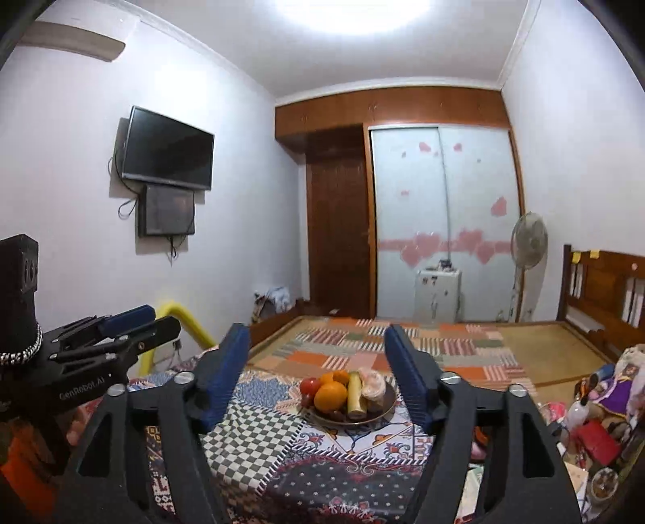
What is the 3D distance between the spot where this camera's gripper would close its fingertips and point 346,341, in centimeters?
121.9

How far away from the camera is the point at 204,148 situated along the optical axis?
1.50 meters

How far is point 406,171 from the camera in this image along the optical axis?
7.085 feet

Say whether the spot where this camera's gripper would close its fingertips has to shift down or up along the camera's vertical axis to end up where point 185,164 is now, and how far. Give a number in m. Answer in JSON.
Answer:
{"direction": "up", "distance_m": 0.706}

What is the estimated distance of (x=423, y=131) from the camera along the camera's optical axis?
2.03 meters

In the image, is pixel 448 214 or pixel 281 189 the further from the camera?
pixel 281 189

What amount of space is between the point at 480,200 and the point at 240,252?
7.412 feet

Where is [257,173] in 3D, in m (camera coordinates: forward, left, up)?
(2.308, 0.563, 0.932)

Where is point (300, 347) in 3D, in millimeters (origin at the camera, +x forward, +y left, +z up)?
(1229, 74, -407)

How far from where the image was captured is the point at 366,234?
294.1 cm

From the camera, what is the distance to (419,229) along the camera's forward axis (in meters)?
2.18

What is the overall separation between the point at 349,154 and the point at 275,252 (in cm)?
156.3

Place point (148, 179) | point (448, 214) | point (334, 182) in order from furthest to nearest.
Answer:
point (334, 182)
point (448, 214)
point (148, 179)

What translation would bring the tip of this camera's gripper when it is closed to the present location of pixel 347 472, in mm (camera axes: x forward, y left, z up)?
(152, -49, -273)

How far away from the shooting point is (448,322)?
1.78 meters

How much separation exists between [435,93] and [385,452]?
9.266 ft

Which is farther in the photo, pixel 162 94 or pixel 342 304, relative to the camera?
pixel 342 304

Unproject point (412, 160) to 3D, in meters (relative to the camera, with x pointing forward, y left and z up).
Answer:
(2.118, -0.943, 1.036)

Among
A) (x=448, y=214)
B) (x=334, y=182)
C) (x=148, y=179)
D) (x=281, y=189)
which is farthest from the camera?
(x=334, y=182)

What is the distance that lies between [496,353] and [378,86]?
258.0 centimetres

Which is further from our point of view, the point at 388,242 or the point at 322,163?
the point at 322,163

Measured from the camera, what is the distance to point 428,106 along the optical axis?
192.6 centimetres

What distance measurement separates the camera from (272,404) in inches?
19.06

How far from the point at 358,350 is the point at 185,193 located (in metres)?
1.39

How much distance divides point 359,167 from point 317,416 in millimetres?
2960

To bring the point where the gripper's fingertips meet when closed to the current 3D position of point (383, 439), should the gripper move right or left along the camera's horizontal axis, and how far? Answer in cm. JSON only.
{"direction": "right", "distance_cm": 12.0}

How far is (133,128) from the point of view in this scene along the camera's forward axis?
3.077 feet
